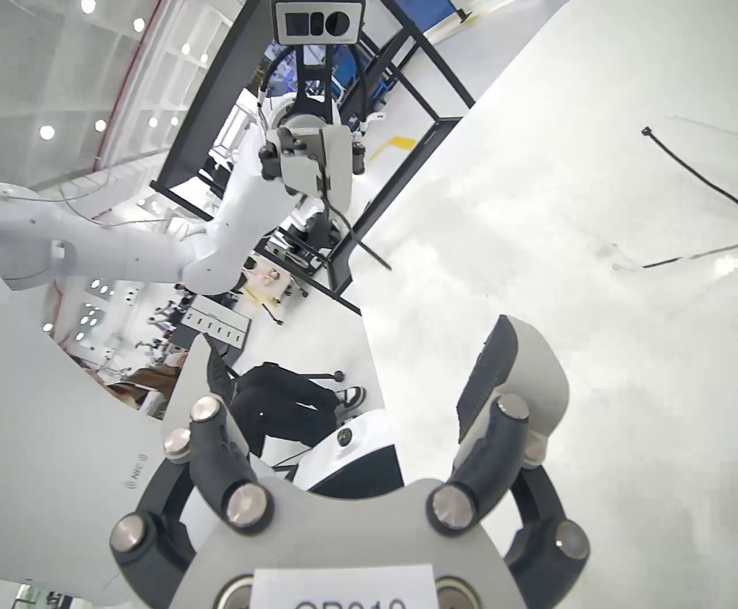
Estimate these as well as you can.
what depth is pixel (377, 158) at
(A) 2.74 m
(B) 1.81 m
A
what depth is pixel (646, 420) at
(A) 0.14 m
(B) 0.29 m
A
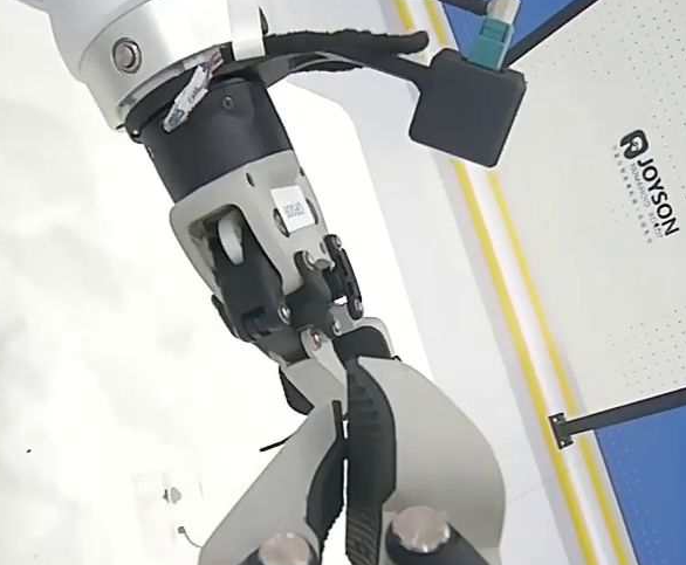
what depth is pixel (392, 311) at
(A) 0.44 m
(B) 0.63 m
B
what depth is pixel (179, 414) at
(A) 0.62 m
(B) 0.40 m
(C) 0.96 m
B
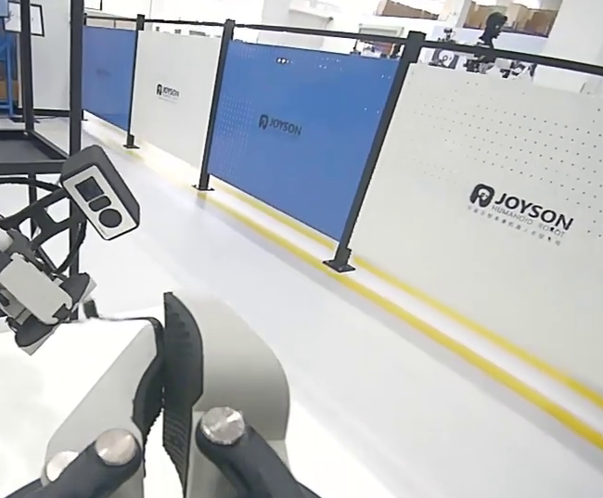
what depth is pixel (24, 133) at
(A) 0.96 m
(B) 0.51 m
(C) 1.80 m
A
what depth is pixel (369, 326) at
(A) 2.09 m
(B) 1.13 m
A
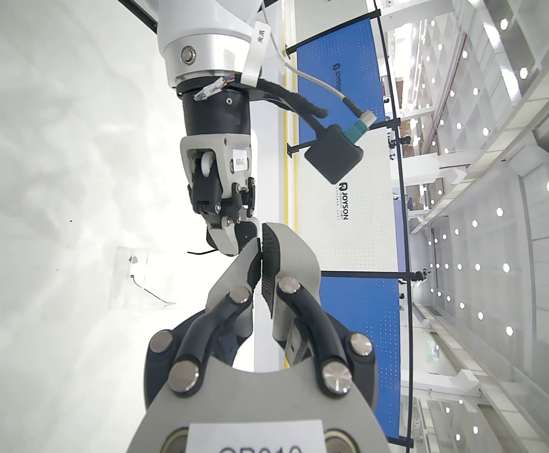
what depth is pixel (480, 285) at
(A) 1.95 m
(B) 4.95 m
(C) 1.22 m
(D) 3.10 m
B
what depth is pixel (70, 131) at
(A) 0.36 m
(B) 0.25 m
B
